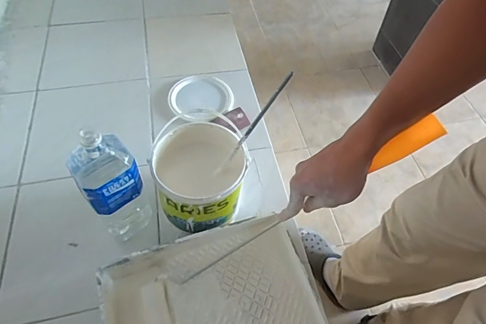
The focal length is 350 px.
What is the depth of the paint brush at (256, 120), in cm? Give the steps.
Edge pixels: (293, 73), (217, 174)
Physical span across the view ≈ 24.0 cm
Span in the image = √((293 - 217)² + (174 - 73)²) = 126 px
Depth = focal length · physical span / span in the image = 350 · 24.0 / 126 = 66.7 cm
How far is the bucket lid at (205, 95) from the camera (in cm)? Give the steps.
Edge pixels: (167, 98), (234, 98)
Physical span across the view ≈ 19.1 cm
Span in the image = 234 - 167 = 67 px
Depth = focal length · physical span / span in the image = 350 · 19.1 / 67 = 99.8 cm
